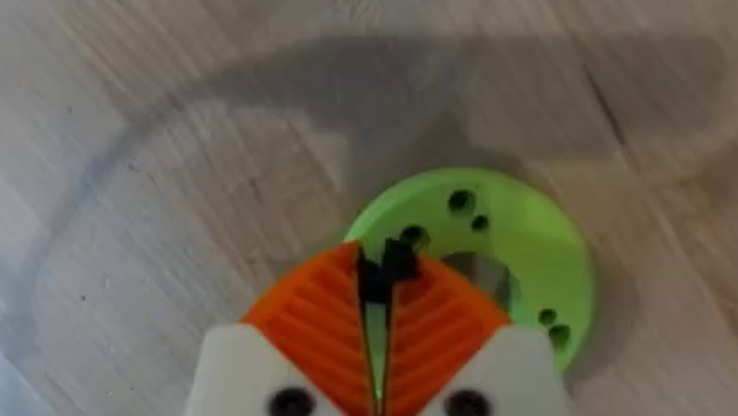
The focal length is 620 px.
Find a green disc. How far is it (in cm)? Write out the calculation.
Pixel: (454, 210)
Edges: (391, 187), (592, 304)
Size in pixels = sqrt((592 - 391)^2 + (304 - 187)^2) = 233 px
True size: about 7.9 cm
Distance = focal length * true size / size in pixels = 620 * 7.9 / 233 = 21.0 cm
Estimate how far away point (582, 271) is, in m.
0.21
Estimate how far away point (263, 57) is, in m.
0.21
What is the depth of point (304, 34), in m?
0.21
